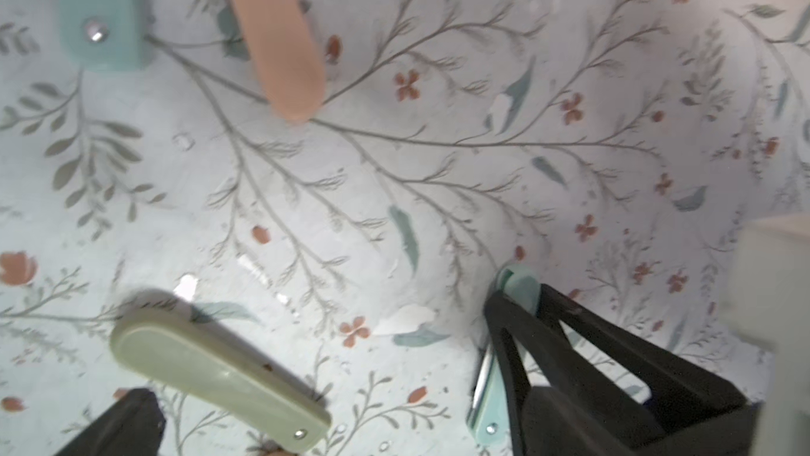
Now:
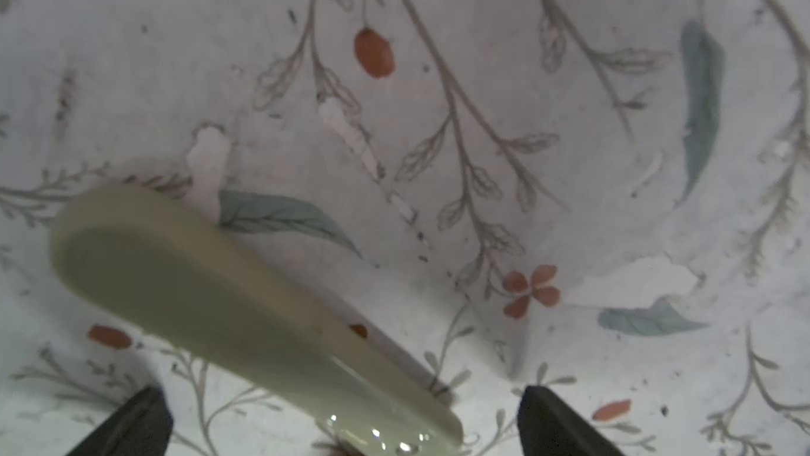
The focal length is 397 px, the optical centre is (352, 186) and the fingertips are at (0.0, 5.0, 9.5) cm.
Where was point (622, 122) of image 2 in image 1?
[375, 247]
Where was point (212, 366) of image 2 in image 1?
[187, 399]
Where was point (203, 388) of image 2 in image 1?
[180, 420]
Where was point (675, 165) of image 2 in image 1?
[405, 261]
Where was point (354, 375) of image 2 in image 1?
[265, 390]
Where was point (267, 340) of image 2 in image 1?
[219, 378]
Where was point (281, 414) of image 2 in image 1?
[226, 430]
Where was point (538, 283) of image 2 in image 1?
[357, 326]
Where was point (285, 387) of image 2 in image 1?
[230, 402]
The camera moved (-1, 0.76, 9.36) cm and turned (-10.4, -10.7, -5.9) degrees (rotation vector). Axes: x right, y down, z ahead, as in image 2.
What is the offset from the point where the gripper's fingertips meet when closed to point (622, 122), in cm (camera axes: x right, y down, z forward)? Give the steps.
Same point in image 1: (375, 247)
Lens distortion: small
Without the rotation = (375, 247) rotated by (10.4, 10.7, 5.9) degrees = (448, 181)
Disparity in x = 448 - 622 = -174 px
Pixels from centre = 448 - 352 = 96 px
Depth = (focal length * move right - pixels from centre * move ahead) / disparity = (397 * (-1) - 96 * 9.36) / (-174) = (-397 - 898.56) / (-174) = -1295.56 / (-174) = 7.4 cm
Right of the camera = (x - centre x) * depth / focal length = (622 - 352) * 7.4 / 397 = 5.0 cm
Down from the camera = (y - centre y) * depth / focal length = (122 - 186) * 7.4 / 397 = -1.2 cm
Offset = (right, down, depth) - fingertips = (5.0, -1.2, 7.4) - (0.0, 5.0, 9.5) = (5.0, -6.2, -2.1) cm
If I closed now, would that point be between the fingertips? no
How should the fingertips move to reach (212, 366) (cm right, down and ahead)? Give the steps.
Same point in image 1: (187, 399)
Lens distortion: small, but non-square pixels can throw off triangulation
Depth by eye: about 8.9 cm
Right of the camera: about -3.1 cm
Down from the camera: about 3.8 cm
Offset = (right, down, depth) - fingertips = (-3.1, 3.8, 8.9) - (0.0, 5.0, 9.5) = (-3.1, -1.2, -0.6) cm
If I closed now, would that point be between the fingertips? maybe
